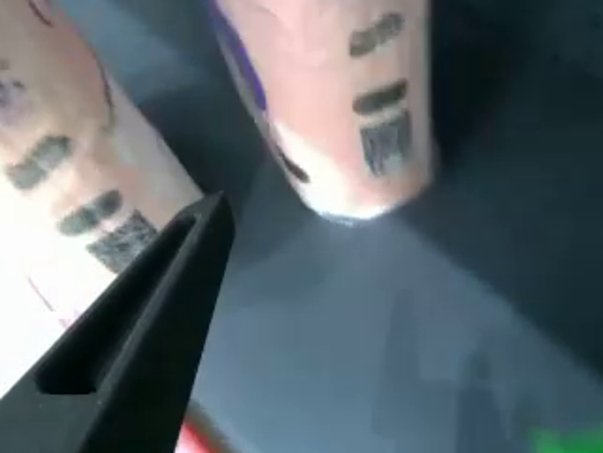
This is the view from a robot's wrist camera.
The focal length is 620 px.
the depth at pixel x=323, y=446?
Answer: 0.258 m.
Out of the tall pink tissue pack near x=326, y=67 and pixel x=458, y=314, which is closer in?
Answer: The tall pink tissue pack near x=326, y=67.
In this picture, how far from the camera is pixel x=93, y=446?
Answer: 0.077 m.
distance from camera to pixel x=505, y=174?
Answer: 0.312 m.
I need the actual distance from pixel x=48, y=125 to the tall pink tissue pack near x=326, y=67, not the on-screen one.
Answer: 0.098 m.
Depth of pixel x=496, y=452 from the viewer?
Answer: 0.241 m.
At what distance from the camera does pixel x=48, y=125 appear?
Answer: 0.230 m.
